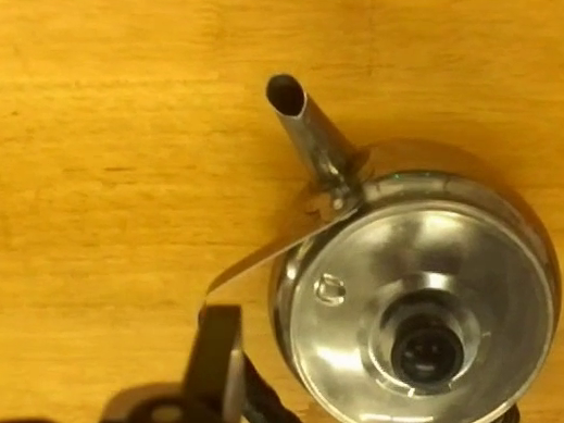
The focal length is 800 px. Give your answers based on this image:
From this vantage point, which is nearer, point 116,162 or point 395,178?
point 395,178

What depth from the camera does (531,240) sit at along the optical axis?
268 mm

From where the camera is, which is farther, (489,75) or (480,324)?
(489,75)

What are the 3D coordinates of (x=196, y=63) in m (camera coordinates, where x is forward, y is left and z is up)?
(0.333, 0.035, 0.061)

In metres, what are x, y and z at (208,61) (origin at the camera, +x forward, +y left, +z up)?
(0.332, 0.030, 0.061)

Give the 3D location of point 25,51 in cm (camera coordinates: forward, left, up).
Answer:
(33.4, 10.4, 6.5)

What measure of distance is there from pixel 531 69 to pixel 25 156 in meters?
0.216

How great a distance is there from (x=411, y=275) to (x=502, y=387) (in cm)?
5.6

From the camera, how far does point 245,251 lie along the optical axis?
357 mm

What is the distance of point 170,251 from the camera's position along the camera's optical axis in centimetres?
35.8

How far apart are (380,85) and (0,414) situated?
0.239 metres

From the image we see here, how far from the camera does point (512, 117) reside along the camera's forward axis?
335mm

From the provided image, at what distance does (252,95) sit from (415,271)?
113mm

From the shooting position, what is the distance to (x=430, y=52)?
12.90 inches

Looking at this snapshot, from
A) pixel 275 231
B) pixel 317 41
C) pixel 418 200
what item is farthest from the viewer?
pixel 275 231

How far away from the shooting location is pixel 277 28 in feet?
1.073

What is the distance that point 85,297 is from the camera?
36.7 centimetres

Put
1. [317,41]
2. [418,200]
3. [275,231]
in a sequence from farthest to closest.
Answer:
[275,231], [317,41], [418,200]

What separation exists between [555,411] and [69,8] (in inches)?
11.25

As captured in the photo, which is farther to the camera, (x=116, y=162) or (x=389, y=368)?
(x=116, y=162)

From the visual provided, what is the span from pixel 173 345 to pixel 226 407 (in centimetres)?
25.3

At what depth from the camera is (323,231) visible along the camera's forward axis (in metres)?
0.269

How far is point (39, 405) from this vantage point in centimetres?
38.5
